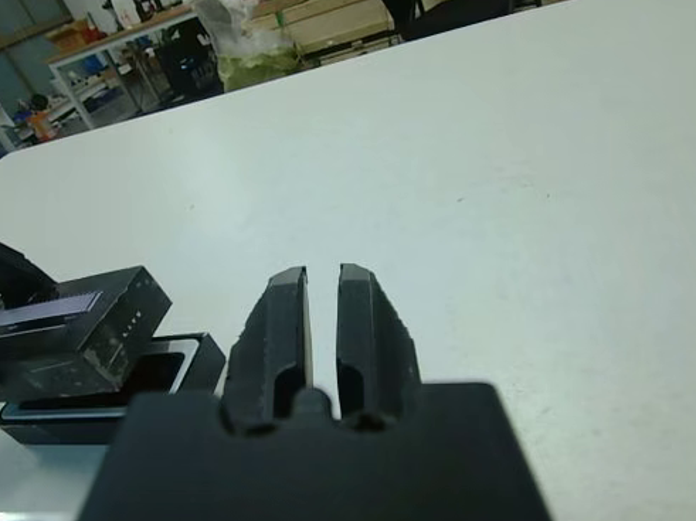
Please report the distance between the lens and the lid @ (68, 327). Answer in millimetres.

169 mm, roughly.

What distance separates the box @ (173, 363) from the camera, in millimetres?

191 mm or so.

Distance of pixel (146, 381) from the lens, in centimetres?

I'd say 18.7 cm.

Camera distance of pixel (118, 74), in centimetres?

377.1 cm, roughly.

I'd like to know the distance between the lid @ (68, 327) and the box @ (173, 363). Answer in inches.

Close to 1.8 in.

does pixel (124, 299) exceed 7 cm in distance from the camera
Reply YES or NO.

YES

